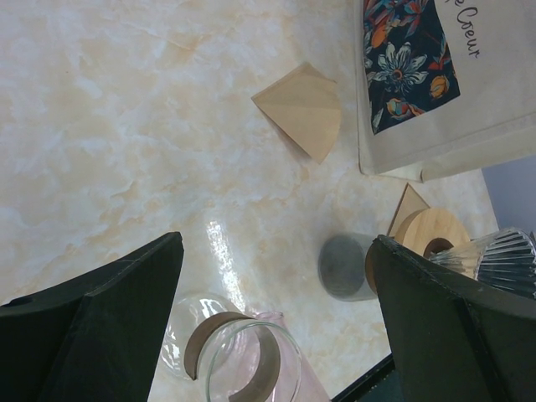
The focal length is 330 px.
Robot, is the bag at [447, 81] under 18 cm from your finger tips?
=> No
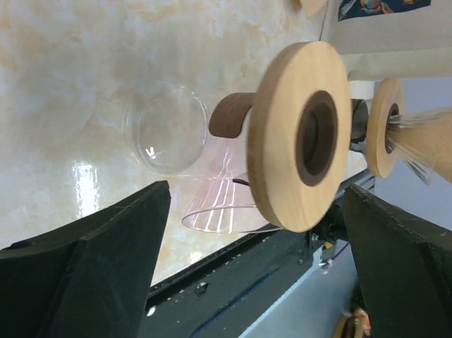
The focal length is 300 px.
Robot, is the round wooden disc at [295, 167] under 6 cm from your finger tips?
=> Yes
